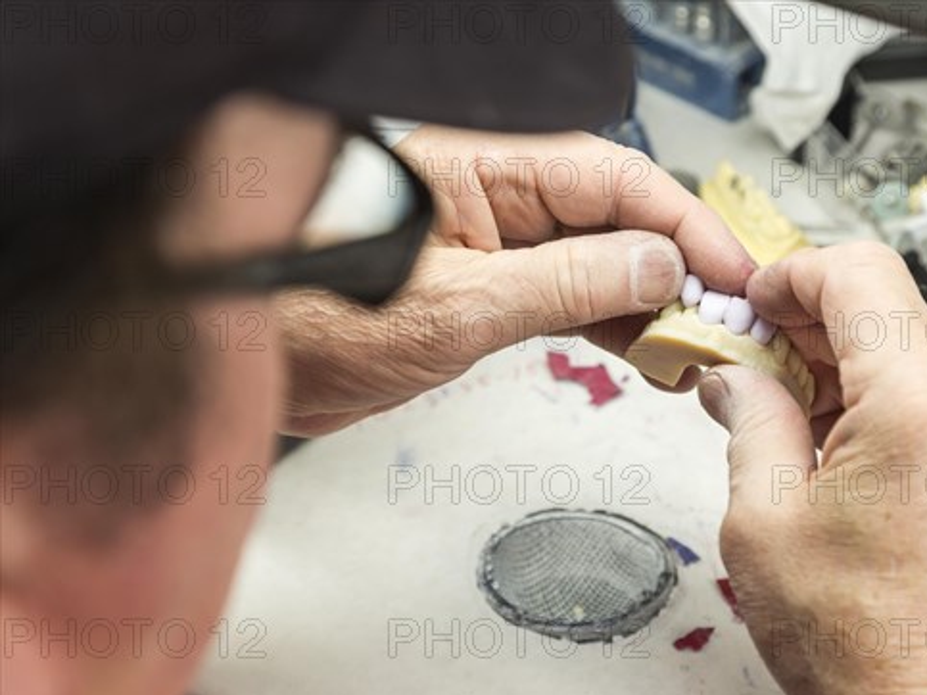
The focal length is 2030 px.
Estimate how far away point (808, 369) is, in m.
0.70
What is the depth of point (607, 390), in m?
0.83
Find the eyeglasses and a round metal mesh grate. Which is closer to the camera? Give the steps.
Eyeglasses: at (338, 233), depth ≈ 51.2 cm
Round metal mesh grate: at (576, 575), depth ≈ 74.6 cm
Comparison: 51.2 < 74.6
Closer: eyeglasses
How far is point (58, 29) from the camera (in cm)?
44.5
